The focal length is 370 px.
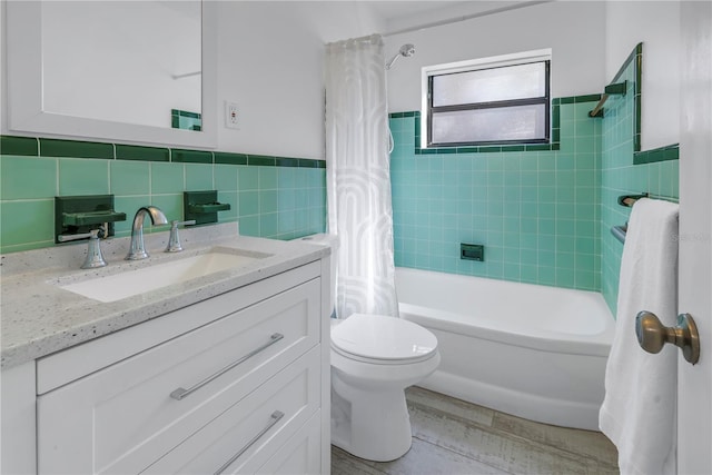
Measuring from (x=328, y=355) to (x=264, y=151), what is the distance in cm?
98

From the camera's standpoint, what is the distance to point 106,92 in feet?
3.67

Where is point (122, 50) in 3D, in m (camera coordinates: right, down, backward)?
(-0.72, -0.58, -1.16)

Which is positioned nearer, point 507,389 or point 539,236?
point 507,389

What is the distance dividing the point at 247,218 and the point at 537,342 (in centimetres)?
145

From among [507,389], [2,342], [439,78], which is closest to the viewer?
[2,342]

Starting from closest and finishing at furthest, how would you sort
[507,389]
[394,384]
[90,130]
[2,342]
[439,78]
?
1. [2,342]
2. [90,130]
3. [394,384]
4. [507,389]
5. [439,78]

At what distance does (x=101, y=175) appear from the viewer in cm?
110

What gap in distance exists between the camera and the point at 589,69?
7.40 feet

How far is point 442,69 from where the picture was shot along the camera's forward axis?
9.00ft

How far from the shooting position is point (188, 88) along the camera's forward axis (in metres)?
1.36

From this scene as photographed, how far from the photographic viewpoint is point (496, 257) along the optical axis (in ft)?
8.59

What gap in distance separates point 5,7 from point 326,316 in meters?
1.16

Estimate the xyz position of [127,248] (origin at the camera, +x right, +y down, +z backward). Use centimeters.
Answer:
(-72, 3, -117)

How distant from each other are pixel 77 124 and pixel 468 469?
1.81 metres

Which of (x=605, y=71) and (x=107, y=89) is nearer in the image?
(x=107, y=89)

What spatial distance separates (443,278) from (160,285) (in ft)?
6.72

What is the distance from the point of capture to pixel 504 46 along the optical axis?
8.07 feet

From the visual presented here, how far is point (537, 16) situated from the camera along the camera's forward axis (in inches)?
92.7

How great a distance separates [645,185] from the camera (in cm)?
139

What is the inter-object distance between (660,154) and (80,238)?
1.79 meters

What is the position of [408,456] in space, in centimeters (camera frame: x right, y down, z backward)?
(22, 93, -158)

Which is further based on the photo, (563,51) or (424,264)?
(424,264)
